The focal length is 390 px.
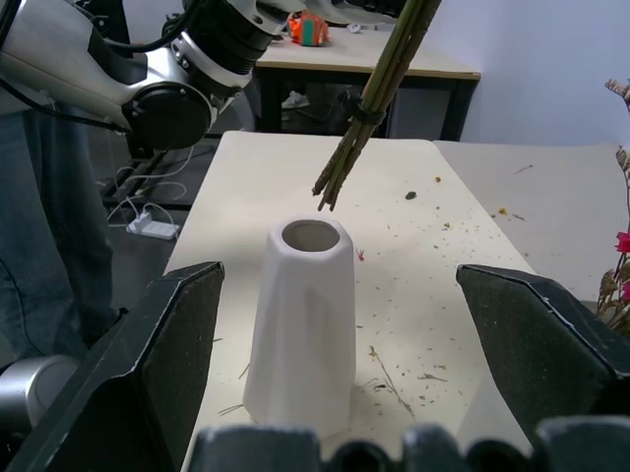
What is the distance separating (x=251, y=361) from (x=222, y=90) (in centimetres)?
20.8

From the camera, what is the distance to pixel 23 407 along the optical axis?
0.342 metres

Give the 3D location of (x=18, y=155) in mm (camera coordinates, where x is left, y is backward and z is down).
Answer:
(539, -707, -146)

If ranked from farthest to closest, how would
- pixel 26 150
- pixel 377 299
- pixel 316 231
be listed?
1. pixel 26 150
2. pixel 377 299
3. pixel 316 231

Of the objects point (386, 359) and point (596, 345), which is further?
point (386, 359)

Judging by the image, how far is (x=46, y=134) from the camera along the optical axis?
2.549 ft

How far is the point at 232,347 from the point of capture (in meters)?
0.303

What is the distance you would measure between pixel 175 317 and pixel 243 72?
278 mm

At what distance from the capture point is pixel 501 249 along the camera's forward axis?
0.443 metres

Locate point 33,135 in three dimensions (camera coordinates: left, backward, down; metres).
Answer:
(0.536, -0.744, -0.193)

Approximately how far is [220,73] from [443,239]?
0.989 feet

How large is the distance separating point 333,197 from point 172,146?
0.652 ft

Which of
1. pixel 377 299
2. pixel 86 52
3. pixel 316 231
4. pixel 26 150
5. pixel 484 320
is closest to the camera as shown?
pixel 484 320

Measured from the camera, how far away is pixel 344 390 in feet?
0.743

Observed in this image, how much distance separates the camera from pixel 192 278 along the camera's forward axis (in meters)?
0.083

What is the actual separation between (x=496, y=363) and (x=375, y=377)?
0.218 metres

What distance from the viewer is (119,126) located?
1.025 ft

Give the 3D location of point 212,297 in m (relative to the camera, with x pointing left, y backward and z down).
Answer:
(0.024, -0.095, 0.015)

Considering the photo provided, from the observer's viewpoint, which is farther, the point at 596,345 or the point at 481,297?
the point at 481,297

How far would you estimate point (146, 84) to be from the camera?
0.292 metres

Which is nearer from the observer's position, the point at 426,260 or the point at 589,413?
the point at 589,413

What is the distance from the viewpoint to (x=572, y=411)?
64 mm

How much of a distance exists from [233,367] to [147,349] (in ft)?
0.801
